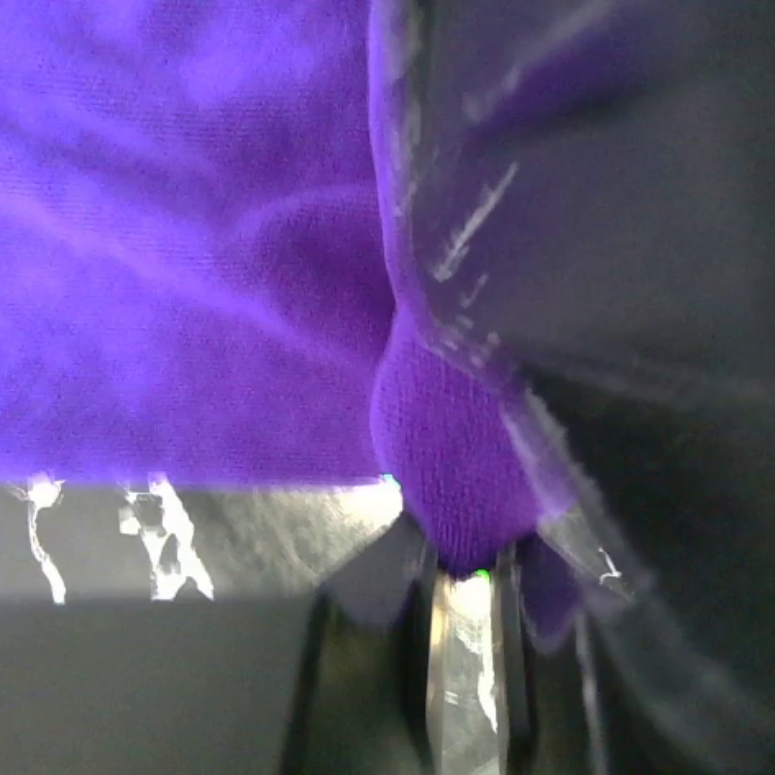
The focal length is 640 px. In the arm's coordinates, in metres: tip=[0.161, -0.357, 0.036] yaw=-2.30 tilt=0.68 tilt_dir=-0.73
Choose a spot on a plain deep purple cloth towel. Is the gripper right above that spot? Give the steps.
Plain deep purple cloth towel: pixel (173, 299)
Spot straight below the gripper: (472, 483)
Gap right in the image ≈ -0.081 m
Gap up in the image ≈ 0.041 m
Image right, in the arm's axes = (cos(yaw), sin(yaw)) = (cos(-2.30), sin(-2.30)) = (-0.666, -0.746)
Image up, in the arm's axes = (-sin(yaw), cos(yaw)) = (0.746, -0.666)
Move = gap right × image right + gap up × image up = -0.081 × (-0.666, -0.746) + 0.041 × (0.746, -0.666) = (0.085, 0.033) m
Target = tip + move = (0.161, -0.357) + (0.085, 0.033) = (0.246, -0.324) m
Length of the move = √(0.085² + 0.033²) = 0.091 m
Lined up (within 0.02 m)? 0.091 ≥ 0.02, so no
